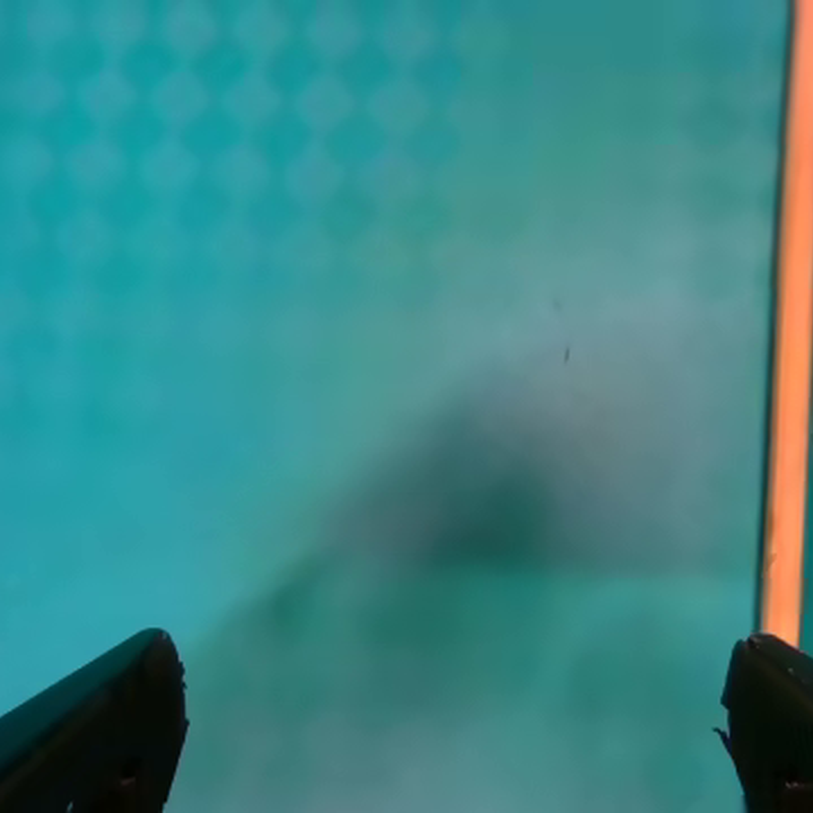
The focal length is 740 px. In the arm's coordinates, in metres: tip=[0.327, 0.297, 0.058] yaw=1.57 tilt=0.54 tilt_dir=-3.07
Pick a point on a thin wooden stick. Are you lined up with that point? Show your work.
Thin wooden stick: at (793, 317)
Going straight down, the gripper lands at: (467, 599)
Offset right in the picture ≈ 0.069 m
Offset up in the picture ≈ 0.060 m
Picture right, in the arm's axes = (cos(yaw), sin(yaw)) = (cos(1.57), sin(1.57)) = (0.001, 1.000)
Picture up, in the arm's axes = (-sin(yaw), cos(yaw)) = (-1.000, 0.001)
Move = offset right * picture right + offset up * picture up = 0.069 * (0.001, 1.000) + 0.060 * (-1.000, 0.001) = (-0.060, 0.069) m
Goal = tip + move = (0.327, 0.297) + (-0.060, 0.069) = (0.267, 0.366) m
Length of the move = sqrt((-0.060)^2 + 0.069^2) = 0.091 m
Lined up (within 0.02 m)? 0.091 >= 0.02, so no
